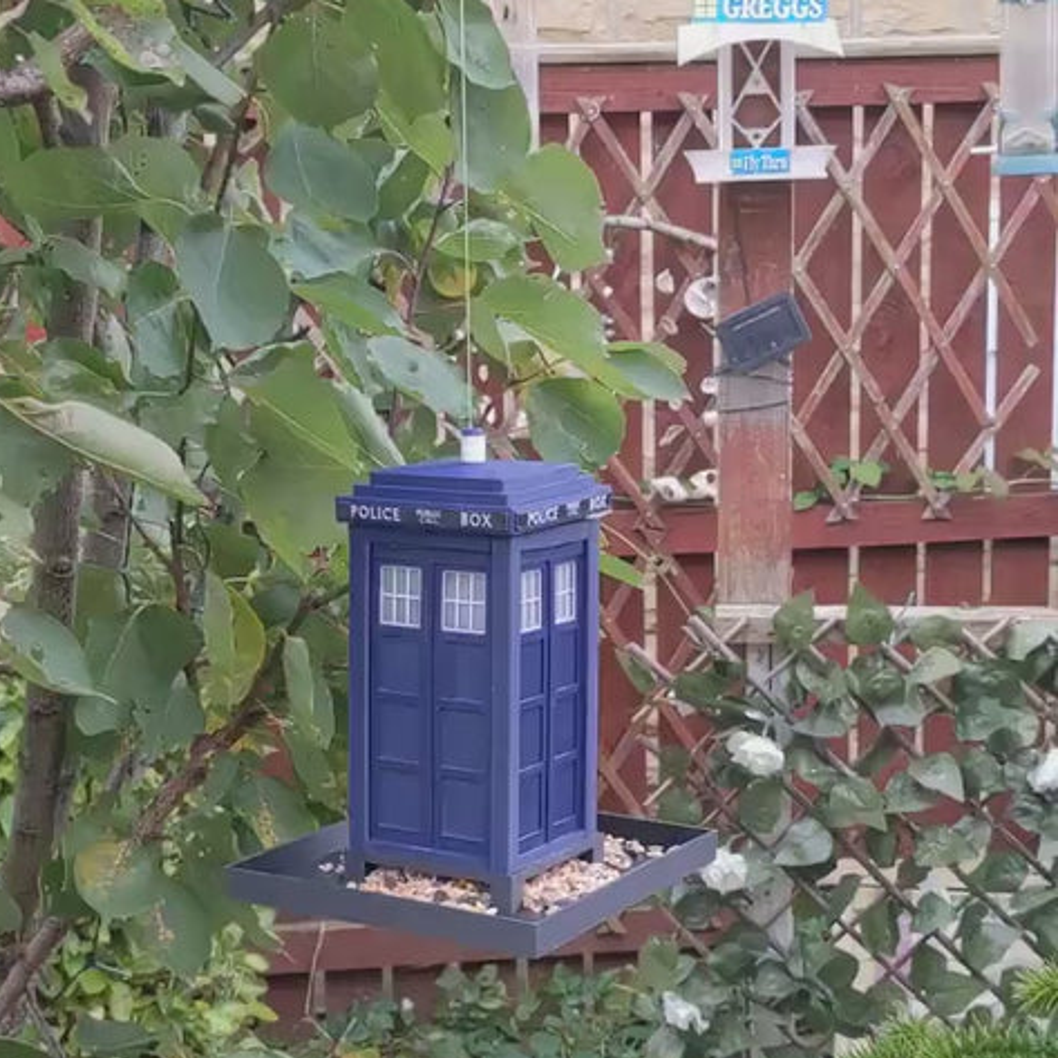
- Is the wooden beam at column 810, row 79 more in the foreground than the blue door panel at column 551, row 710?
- No
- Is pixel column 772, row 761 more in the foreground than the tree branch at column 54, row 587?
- No
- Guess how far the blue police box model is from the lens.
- 1.91 m or so.
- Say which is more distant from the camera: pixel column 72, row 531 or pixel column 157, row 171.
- That would be pixel column 72, row 531.
